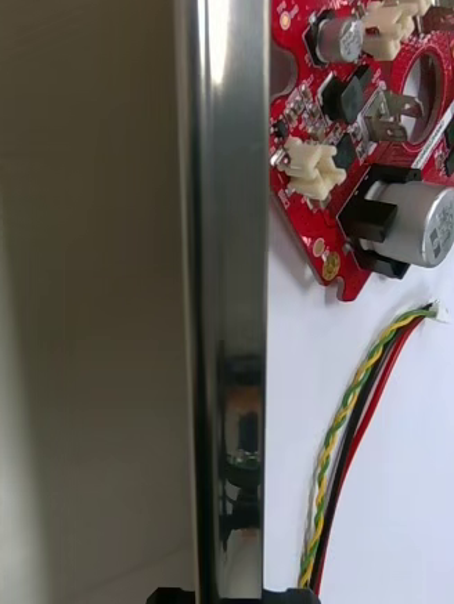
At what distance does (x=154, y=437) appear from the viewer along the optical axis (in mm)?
130

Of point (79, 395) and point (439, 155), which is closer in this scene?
point (79, 395)

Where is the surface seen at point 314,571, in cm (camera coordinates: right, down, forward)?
(3.2, 9.8, 19.2)

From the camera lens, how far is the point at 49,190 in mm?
104

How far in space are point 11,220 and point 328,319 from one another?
0.099 meters

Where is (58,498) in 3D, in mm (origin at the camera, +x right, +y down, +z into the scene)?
(-37, 43, 118)

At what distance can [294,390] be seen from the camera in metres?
0.163

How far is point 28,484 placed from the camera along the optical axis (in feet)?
0.370

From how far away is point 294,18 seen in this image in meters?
0.126

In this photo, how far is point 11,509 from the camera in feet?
0.366

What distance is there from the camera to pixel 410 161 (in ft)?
0.541

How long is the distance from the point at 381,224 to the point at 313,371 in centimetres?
4.9

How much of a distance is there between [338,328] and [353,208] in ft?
0.128

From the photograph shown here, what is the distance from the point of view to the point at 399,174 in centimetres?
15.4

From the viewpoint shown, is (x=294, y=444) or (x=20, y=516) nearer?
(x=20, y=516)

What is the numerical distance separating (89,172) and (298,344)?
0.080 m

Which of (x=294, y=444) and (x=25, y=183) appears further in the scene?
(x=294, y=444)
